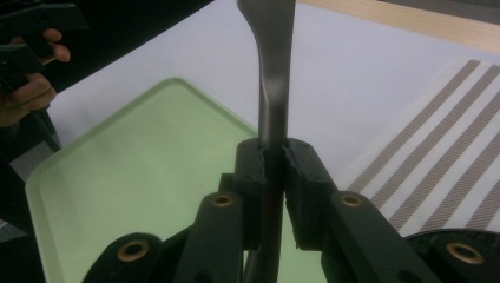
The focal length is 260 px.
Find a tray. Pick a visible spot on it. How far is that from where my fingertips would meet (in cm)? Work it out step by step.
Where the fingertips would meet: pixel (269, 156), depth ≈ 11.2 cm
Tray: pixel (124, 184), depth ≈ 32.1 cm
Forward = object depth - fingertip depth = 32.1 - 11.2 = 20.9 cm
Right of the fingertips ≈ -16.6 cm
Down from the fingertips ≈ 4.8 cm
Total distance = √(forward² + right² + down²) = √(20.9² + (-16.6)² + 4.8²) = 27.1 cm
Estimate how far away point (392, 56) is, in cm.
35.8
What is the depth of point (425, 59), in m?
0.340
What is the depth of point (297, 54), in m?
0.405
